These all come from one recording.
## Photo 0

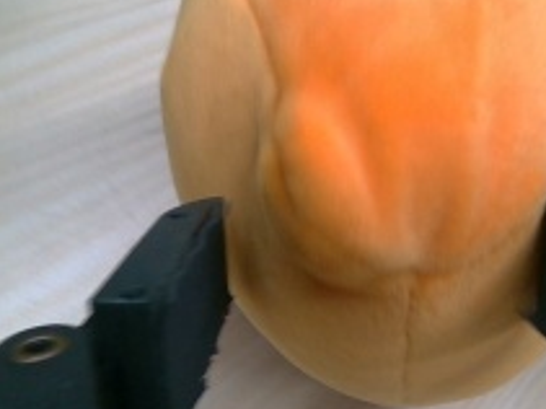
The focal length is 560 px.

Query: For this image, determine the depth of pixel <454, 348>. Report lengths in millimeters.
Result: 97
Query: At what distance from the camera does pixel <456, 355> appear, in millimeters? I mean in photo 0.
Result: 99
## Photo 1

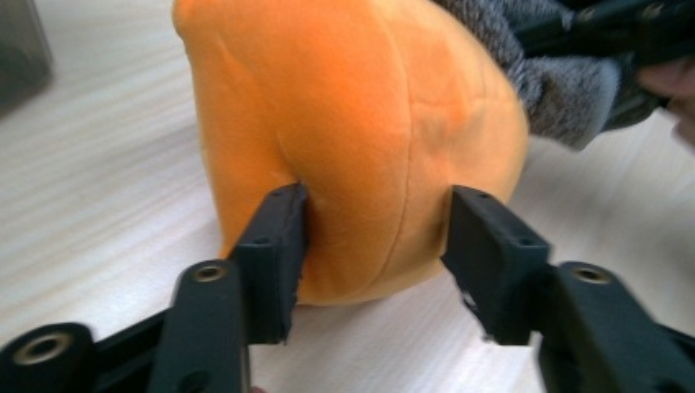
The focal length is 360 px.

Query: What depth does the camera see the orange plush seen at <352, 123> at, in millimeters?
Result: 97
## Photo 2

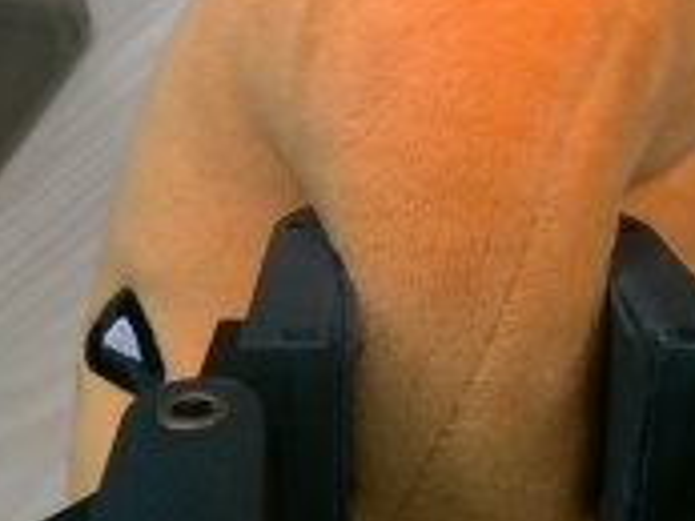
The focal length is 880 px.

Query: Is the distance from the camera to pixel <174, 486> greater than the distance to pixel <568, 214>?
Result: No
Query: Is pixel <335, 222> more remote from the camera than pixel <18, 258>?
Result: No
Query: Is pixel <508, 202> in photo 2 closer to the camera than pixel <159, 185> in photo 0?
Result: Yes
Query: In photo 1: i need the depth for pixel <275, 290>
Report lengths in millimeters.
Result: 72
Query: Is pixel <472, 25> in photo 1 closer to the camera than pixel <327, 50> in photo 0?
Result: No
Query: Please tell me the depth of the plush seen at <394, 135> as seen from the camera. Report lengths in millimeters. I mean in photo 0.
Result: 95
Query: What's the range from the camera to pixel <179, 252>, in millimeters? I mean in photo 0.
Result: 81
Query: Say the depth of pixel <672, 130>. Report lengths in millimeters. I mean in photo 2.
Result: 98
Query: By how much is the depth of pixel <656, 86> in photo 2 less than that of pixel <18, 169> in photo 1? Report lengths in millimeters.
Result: 68
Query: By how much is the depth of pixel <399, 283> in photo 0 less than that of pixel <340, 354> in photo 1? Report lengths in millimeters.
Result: 52
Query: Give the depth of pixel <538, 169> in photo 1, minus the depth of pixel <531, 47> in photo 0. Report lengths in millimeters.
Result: 159
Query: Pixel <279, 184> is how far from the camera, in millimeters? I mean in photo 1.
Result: 97
